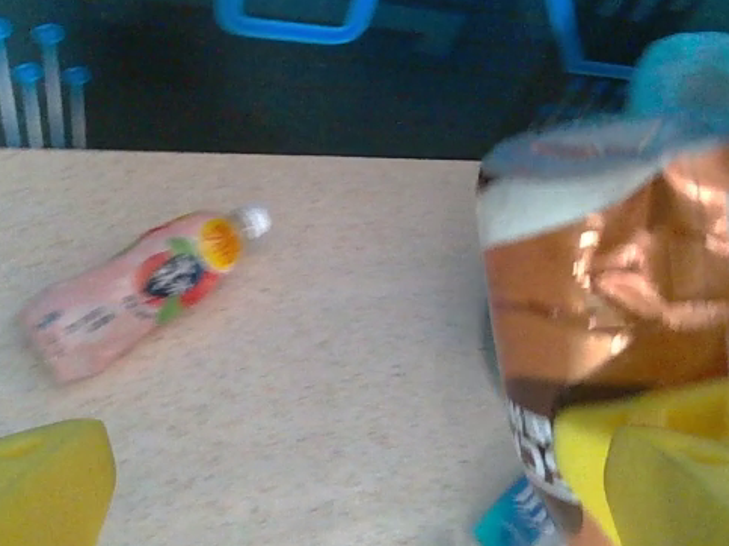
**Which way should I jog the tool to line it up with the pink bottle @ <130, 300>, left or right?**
From what I can see, left.

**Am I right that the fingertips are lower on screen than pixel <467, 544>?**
No.

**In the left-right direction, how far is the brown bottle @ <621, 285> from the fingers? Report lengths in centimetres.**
Roughly 4.7 centimetres right.

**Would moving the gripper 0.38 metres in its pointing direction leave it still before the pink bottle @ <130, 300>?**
No.

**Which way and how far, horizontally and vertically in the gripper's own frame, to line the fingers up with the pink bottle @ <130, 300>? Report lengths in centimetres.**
You'd move 16.5 centimetres left and 16.0 centimetres down.

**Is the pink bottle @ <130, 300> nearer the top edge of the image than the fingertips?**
Yes.

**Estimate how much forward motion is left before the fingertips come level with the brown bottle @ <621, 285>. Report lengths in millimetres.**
23 millimetres.

